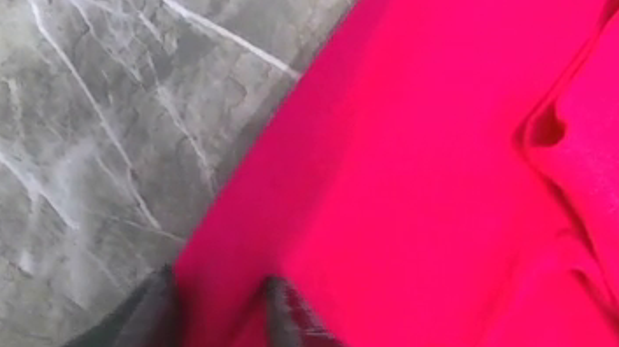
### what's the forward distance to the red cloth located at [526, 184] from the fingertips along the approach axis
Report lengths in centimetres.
2.9 cm in the pointing direction.

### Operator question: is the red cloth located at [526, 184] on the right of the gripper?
yes

